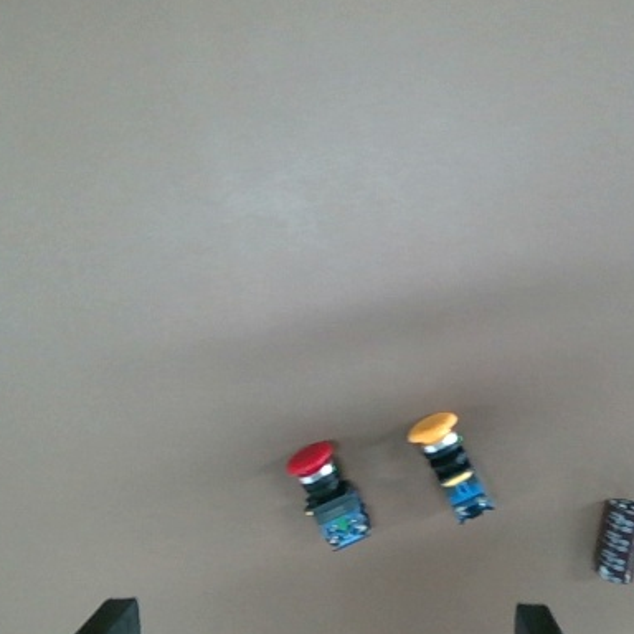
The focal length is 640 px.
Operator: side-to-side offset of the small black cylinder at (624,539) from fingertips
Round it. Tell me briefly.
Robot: For the small black cylinder at (624,539): 0.21 m right.
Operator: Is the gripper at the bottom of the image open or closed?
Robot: It is open
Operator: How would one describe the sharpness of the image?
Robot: Slightly blurry and soft
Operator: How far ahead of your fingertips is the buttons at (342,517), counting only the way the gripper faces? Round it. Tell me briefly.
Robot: 0.32 m from the fingertips.
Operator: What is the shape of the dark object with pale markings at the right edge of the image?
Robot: Cylindrical
